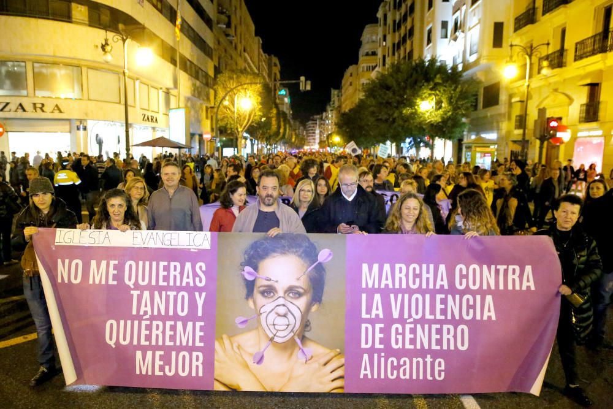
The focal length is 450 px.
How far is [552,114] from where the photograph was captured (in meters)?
26.0

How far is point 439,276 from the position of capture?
382 cm

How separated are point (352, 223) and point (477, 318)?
6.97 feet

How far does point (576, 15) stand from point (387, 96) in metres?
16.9

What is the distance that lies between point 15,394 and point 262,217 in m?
2.69

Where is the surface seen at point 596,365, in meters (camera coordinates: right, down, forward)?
(3.00, 1.67, 4.67)

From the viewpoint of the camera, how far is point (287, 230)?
468cm

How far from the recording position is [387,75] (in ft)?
128

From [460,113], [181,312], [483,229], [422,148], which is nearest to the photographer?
[181,312]

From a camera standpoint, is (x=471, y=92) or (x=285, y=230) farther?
(x=471, y=92)

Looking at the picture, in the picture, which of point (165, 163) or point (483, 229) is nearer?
point (483, 229)

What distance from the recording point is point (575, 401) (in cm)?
397

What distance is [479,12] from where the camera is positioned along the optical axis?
1320 inches

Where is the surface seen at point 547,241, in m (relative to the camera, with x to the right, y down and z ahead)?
(2.08, 0.32, 3.90)

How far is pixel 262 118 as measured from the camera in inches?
2398

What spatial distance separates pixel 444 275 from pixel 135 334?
2.67m

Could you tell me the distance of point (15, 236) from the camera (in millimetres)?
4297

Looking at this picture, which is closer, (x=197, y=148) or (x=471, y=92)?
(x=471, y=92)

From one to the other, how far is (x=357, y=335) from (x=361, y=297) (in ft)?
1.06

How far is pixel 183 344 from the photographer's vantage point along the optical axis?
384 cm

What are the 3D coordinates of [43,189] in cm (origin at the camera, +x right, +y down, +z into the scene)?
(-251, -15, 432)

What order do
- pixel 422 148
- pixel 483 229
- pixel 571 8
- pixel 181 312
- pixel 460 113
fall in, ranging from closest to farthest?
pixel 181 312
pixel 483 229
pixel 571 8
pixel 460 113
pixel 422 148

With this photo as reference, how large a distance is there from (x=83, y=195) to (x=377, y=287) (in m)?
13.8
